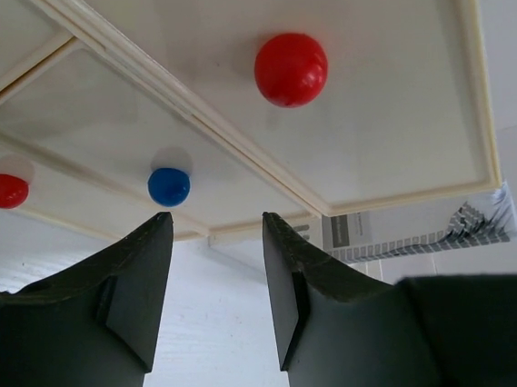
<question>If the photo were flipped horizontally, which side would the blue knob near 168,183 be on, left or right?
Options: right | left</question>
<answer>right</answer>
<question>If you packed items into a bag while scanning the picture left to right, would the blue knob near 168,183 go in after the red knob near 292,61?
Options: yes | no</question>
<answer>no</answer>
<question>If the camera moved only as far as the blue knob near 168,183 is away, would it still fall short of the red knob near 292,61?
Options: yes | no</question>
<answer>no</answer>
